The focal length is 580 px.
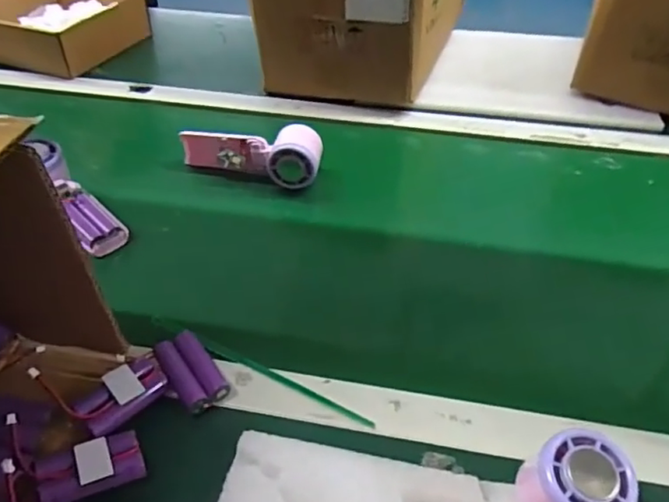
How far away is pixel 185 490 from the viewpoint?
15.41 inches

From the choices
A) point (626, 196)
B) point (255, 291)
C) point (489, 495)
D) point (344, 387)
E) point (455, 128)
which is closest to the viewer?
point (489, 495)

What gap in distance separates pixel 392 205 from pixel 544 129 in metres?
0.251

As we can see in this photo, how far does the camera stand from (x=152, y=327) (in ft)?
1.709

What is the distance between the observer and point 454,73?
844 millimetres

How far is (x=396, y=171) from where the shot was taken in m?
0.697

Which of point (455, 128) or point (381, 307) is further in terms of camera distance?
point (455, 128)

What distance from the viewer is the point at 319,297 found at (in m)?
0.599

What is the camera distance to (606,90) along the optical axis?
778 millimetres

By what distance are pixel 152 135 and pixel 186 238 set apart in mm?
224

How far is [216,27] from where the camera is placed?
40.43 inches

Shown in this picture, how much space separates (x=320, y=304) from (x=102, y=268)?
0.216 m

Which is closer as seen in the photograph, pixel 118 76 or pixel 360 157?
pixel 360 157

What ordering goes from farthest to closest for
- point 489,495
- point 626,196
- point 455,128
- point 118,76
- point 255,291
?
point 118,76, point 455,128, point 626,196, point 255,291, point 489,495

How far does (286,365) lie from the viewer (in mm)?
562

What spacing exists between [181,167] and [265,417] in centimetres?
36.9

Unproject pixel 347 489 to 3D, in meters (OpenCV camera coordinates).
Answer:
(0.009, 0.161, 0.393)

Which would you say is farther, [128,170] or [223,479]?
[128,170]

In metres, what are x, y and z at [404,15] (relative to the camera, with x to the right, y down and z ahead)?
(0.084, -0.282, 0.699)

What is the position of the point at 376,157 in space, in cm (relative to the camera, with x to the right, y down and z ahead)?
(5.1, -11.4, 71.0)

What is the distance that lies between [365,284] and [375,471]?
0.247m

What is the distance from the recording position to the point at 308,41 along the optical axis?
749 mm

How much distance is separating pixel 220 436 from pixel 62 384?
11.9cm
